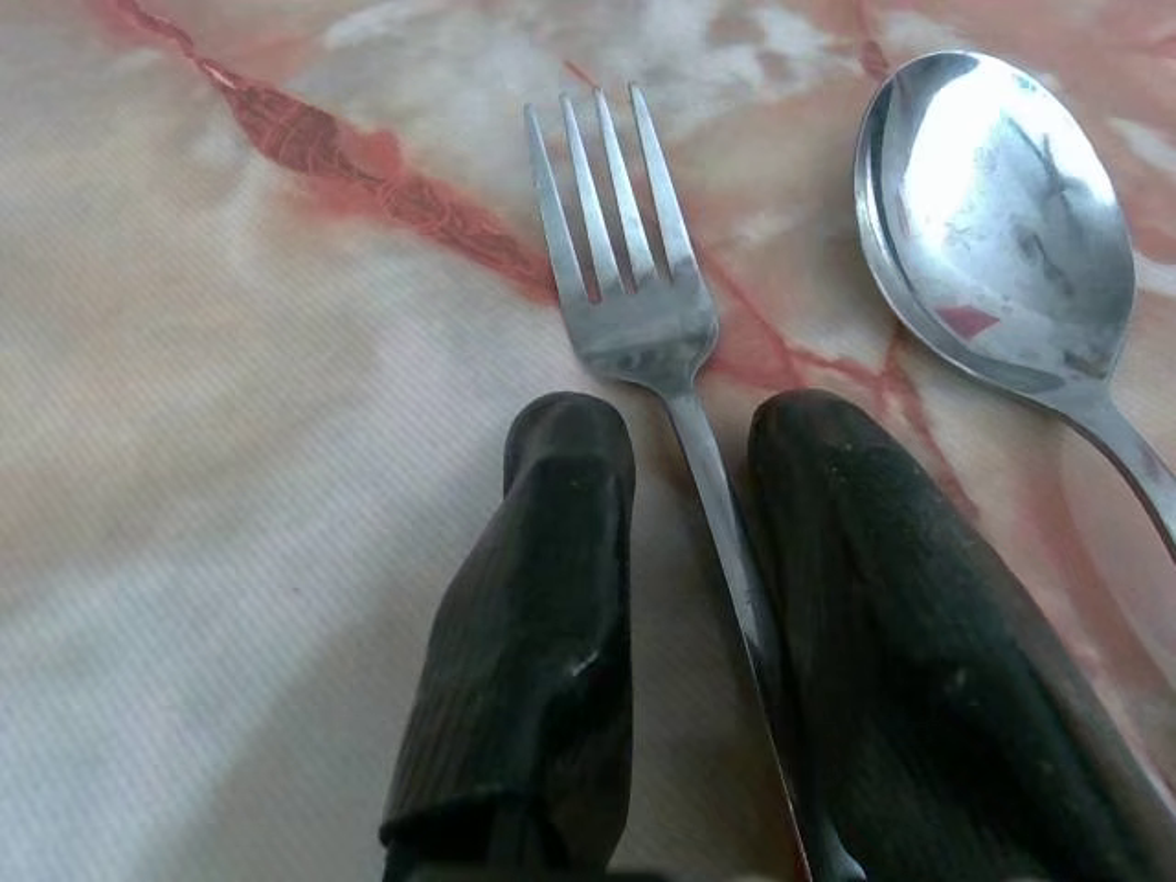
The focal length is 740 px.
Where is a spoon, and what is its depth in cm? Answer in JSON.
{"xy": [985, 228], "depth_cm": 11.8}
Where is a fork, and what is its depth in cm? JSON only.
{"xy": [625, 293], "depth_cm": 12.4}
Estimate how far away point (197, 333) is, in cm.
12.4
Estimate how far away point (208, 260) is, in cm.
13.3
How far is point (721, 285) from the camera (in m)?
0.125
